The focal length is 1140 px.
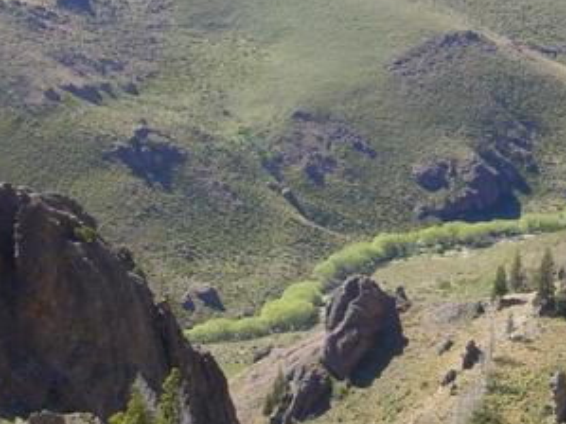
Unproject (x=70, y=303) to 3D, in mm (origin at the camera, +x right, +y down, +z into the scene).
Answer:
(-11031, 4771, 59973)

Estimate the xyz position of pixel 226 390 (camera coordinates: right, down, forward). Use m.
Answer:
(-3.36, 10.61, 68.24)

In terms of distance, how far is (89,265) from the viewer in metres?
61.3

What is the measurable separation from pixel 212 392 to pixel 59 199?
14.4m

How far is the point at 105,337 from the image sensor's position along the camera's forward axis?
60.9 metres

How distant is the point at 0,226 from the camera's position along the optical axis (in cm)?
6063

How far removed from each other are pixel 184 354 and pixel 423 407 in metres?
21.2

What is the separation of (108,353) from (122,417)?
27.2 ft

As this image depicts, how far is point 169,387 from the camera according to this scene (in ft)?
173

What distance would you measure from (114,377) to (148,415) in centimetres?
663

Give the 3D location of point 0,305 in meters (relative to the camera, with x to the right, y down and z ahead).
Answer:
(-14.42, 4.78, 59.03)

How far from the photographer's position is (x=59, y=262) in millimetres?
60624

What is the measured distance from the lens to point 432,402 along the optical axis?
78685 mm

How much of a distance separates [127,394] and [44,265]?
802 centimetres

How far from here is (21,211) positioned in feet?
200

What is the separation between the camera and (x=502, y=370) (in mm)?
76246

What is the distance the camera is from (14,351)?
191 ft

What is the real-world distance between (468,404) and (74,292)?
27.0 metres
